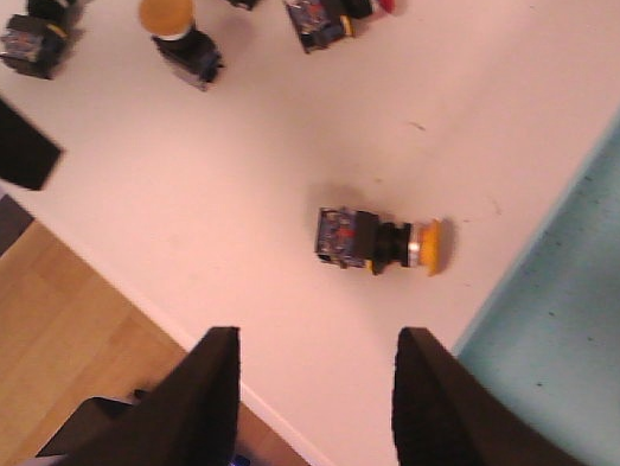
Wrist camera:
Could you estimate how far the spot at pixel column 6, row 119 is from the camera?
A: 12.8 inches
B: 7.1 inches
B
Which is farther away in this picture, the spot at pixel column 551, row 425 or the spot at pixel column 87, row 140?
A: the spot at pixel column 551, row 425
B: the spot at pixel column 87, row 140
B
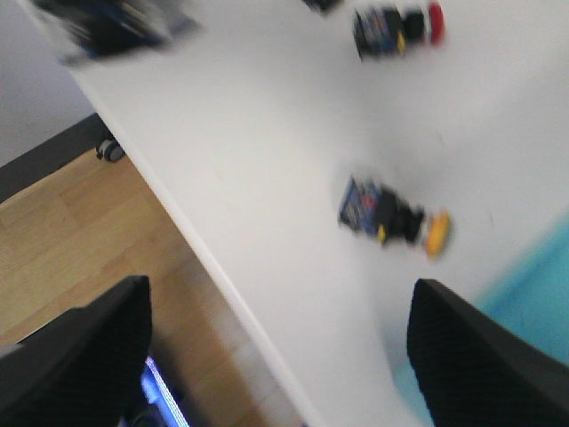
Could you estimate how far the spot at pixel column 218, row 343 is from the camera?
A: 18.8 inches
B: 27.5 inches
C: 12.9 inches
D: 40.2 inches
D
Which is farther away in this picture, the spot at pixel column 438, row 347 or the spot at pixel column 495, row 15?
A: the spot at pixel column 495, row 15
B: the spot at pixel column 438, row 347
A
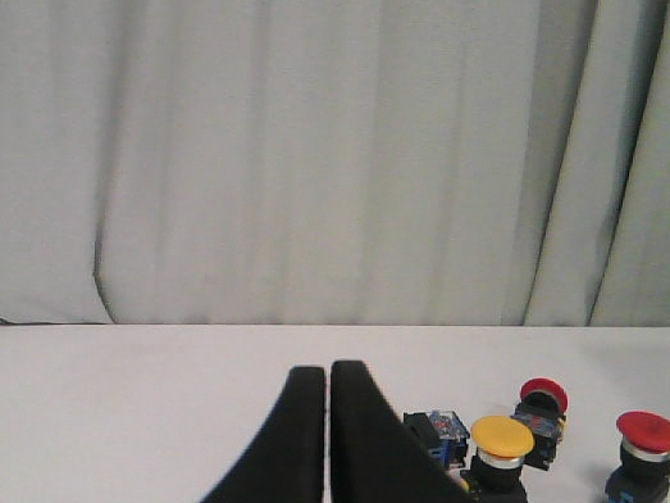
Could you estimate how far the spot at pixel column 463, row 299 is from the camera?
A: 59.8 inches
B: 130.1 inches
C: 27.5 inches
C
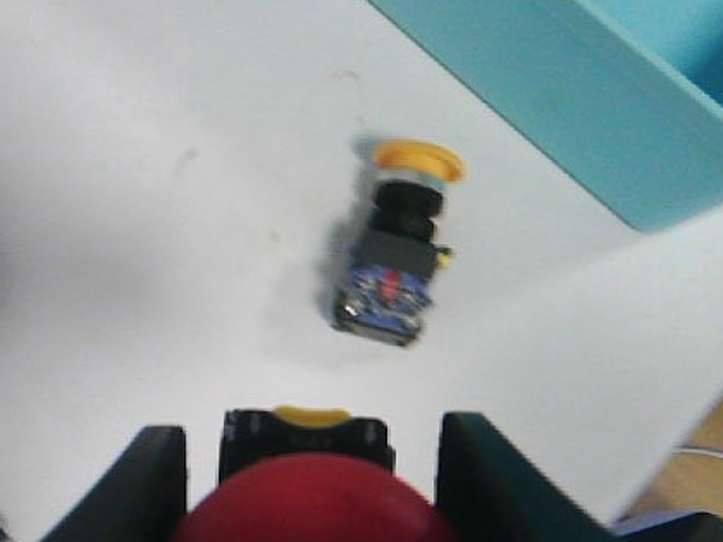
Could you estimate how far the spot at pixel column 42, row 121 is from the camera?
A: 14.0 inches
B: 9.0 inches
A
